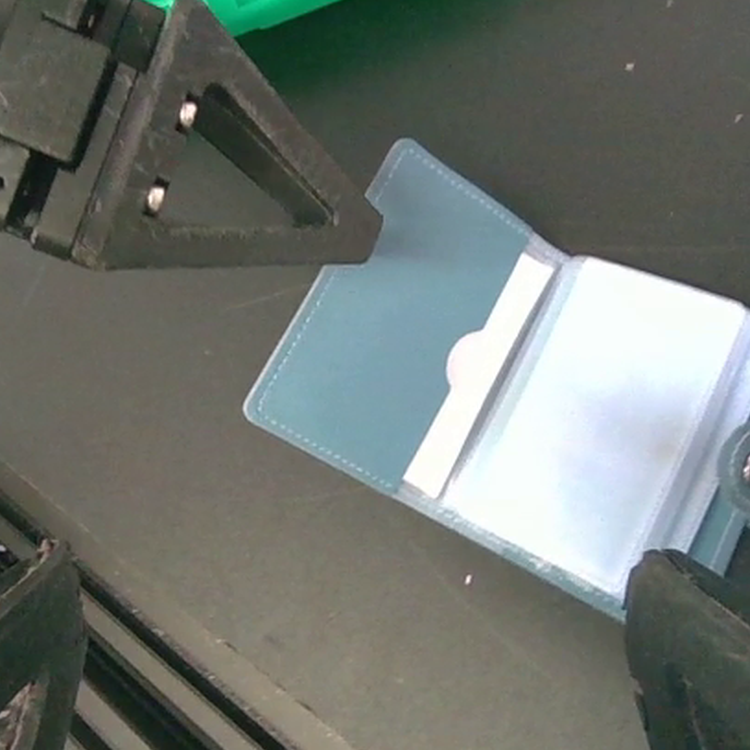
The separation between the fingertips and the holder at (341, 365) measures 13.7 centimeters.
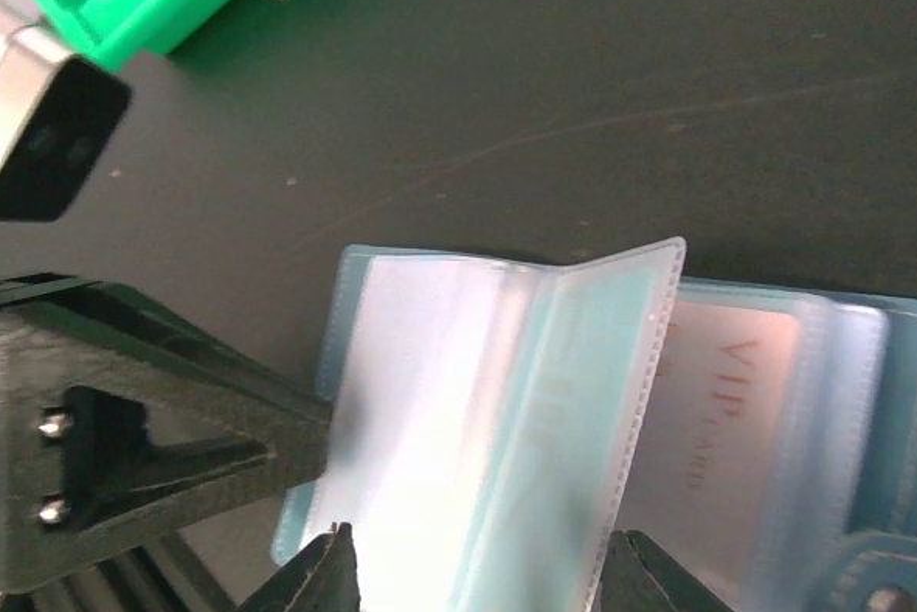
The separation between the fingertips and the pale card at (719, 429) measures 5.5 centimeters.
